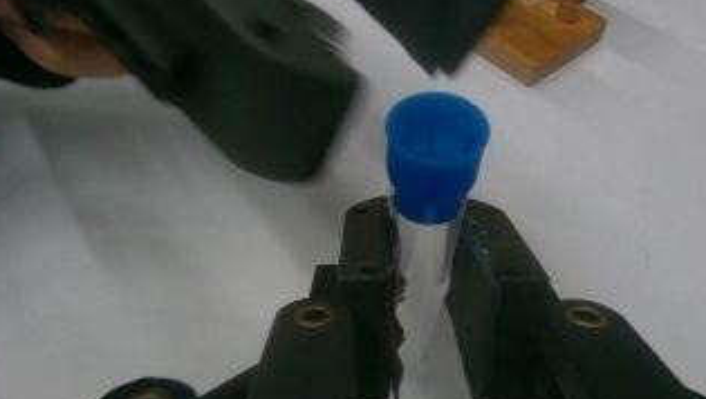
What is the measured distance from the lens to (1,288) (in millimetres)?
218

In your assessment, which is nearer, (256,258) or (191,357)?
(191,357)

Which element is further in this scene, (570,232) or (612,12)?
(612,12)

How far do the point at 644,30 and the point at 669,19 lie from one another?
0.023 metres

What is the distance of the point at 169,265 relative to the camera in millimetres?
219

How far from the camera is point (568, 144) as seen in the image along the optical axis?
250 millimetres

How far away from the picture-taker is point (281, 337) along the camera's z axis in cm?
6.6

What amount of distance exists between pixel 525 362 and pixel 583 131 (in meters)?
0.213

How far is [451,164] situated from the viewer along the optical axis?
64 millimetres

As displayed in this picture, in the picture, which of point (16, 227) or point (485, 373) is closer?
point (485, 373)

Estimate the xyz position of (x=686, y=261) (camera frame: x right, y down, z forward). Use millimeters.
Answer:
(146, 27, 205)

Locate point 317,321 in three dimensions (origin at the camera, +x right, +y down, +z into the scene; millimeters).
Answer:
(-5, 18, 71)

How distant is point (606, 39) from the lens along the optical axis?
0.300 metres

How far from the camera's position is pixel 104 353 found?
0.197 m

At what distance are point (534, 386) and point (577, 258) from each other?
0.151 m

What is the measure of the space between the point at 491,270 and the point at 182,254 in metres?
0.177

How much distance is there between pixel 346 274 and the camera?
75 millimetres
